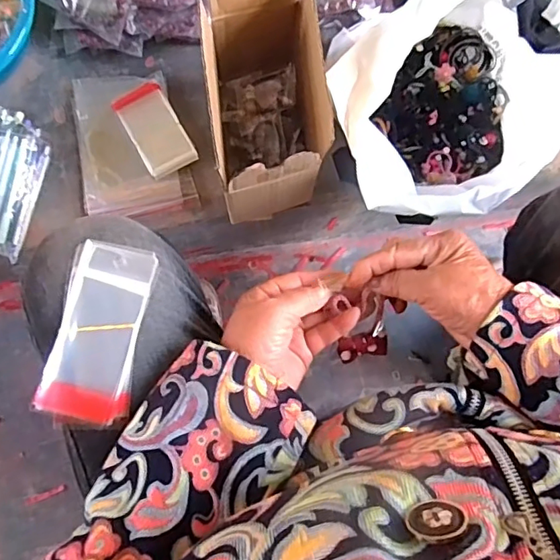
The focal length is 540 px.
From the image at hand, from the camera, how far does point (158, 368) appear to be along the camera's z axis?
1.274 feet

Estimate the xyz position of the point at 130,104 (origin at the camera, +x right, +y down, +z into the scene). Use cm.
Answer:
(-19.4, -22.8, 69.2)

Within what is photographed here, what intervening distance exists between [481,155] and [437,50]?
0.512 ft

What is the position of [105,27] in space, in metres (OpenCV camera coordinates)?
(-0.220, -0.320, 0.671)

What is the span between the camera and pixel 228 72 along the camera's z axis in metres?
0.662

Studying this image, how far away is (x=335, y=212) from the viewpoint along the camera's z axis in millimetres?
742

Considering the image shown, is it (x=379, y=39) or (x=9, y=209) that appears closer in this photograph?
(x=379, y=39)

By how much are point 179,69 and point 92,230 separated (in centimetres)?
39.4

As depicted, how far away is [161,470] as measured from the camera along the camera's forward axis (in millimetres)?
328

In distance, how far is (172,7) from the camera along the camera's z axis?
0.671 meters

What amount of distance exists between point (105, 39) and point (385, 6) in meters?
0.371

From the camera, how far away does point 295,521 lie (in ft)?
0.769

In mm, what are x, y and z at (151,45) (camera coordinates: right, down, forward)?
(-173, -314, 715)

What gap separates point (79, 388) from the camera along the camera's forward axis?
0.360 metres

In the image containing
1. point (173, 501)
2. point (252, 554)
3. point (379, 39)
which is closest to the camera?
point (252, 554)

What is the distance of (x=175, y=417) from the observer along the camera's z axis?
1.126 ft

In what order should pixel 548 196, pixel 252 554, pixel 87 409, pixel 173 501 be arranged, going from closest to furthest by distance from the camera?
pixel 252 554, pixel 173 501, pixel 87 409, pixel 548 196

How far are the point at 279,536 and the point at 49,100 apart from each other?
66.2 cm

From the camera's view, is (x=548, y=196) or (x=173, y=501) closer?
(x=173, y=501)

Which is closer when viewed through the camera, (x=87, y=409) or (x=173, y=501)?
(x=173, y=501)

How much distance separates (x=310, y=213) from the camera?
72.3 centimetres

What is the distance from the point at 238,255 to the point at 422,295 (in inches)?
20.21

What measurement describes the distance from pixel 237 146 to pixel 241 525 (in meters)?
0.501
